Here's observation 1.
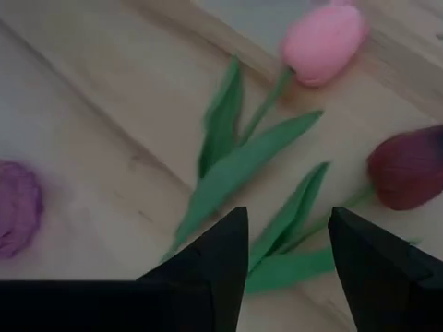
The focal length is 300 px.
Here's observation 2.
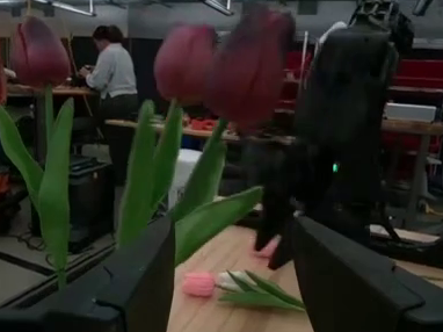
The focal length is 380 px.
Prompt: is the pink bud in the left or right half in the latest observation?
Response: left

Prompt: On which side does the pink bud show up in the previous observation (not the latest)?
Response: right

